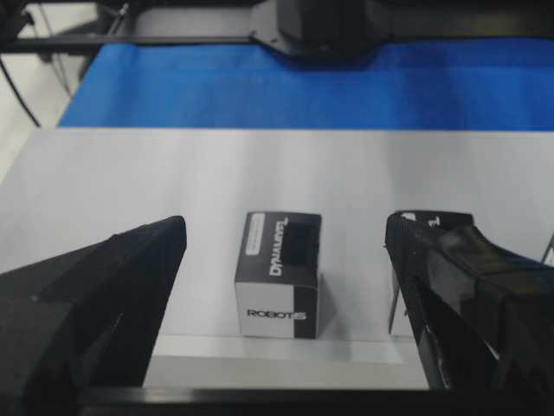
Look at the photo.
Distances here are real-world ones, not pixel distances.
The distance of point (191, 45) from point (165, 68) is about 6.9 centimeters.
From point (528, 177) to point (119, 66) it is 53.6 centimeters.
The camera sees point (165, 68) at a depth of 74.4 centimeters.
